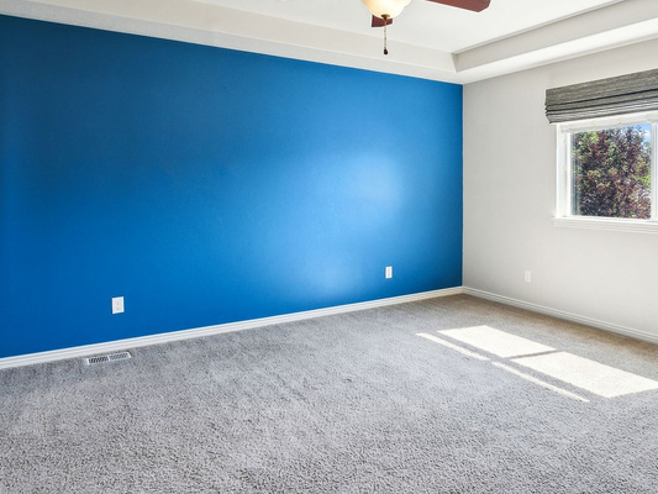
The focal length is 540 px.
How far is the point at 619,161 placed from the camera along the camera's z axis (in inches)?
163

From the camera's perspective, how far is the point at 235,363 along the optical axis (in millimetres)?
3969

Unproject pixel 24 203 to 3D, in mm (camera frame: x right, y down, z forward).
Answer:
(-2016, -330, 4076)

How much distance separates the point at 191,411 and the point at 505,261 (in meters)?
3.36

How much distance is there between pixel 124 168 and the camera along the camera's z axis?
432cm

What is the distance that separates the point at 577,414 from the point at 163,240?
3220 mm

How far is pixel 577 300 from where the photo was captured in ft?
14.8

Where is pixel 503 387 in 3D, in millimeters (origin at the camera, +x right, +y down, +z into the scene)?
(1070, 846, 3241)

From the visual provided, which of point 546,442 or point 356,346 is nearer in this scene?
point 546,442

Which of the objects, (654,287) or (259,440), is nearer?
(259,440)

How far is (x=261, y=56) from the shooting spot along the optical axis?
4625 mm

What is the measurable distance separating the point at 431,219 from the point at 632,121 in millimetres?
2295

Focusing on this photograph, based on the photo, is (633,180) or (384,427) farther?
(633,180)

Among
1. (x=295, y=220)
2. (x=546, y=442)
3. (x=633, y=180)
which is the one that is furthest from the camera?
(x=295, y=220)

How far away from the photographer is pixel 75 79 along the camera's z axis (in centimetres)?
413

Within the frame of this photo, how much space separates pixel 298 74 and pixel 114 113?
150 centimetres

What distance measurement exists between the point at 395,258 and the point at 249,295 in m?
1.51

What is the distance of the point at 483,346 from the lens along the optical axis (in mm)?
4030

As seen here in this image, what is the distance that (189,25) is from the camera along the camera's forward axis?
3.96 meters

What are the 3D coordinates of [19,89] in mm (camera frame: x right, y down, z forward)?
(-2052, -1094, 3980)

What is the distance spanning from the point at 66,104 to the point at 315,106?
190 cm

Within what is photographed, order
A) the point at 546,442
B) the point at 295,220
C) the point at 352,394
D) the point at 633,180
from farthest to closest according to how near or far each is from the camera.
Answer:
1. the point at 295,220
2. the point at 633,180
3. the point at 352,394
4. the point at 546,442

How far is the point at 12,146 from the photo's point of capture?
13.1ft
